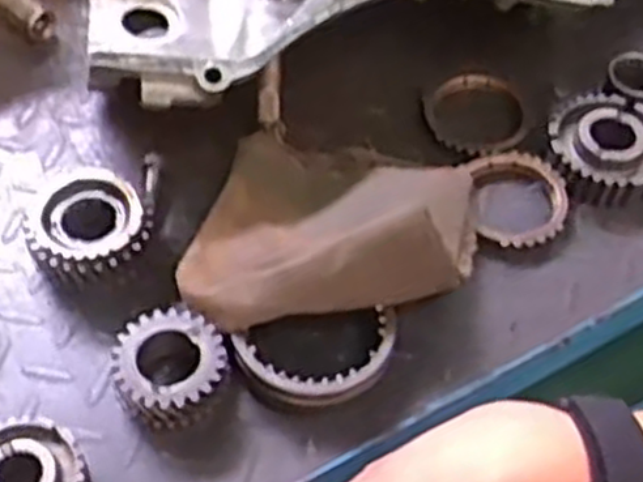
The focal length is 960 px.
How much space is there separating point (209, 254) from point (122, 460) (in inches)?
4.53

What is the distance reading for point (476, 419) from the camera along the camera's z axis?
361 mm

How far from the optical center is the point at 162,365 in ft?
1.58

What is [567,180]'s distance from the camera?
551mm

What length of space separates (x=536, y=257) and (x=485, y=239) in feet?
0.10

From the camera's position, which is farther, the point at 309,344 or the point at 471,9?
the point at 471,9

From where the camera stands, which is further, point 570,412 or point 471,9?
point 471,9

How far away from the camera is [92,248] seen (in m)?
0.48

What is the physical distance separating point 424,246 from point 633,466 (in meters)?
0.16

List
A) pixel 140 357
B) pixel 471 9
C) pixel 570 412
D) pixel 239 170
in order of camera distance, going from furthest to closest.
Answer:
pixel 471 9 > pixel 239 170 > pixel 140 357 > pixel 570 412

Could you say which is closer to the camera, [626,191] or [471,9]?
[626,191]

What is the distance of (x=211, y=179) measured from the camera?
0.56 m

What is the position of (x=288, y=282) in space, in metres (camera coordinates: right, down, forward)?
(-0.016, 0.020, 0.460)

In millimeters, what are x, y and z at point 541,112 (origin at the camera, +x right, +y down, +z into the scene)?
(133, -77, 590)

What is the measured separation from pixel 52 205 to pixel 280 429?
0.17 m

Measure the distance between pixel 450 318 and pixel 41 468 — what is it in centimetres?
21.9

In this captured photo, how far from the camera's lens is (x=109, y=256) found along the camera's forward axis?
48.3 cm

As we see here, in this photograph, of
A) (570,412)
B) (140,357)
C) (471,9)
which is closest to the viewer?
(570,412)

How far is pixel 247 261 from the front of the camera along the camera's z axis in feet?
1.62

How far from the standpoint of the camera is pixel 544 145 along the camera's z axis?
55.9 centimetres

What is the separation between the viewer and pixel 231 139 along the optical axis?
0.58 metres

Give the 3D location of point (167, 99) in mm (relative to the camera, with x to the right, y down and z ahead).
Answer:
(-80, -73, 503)

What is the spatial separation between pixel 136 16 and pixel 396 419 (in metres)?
0.32
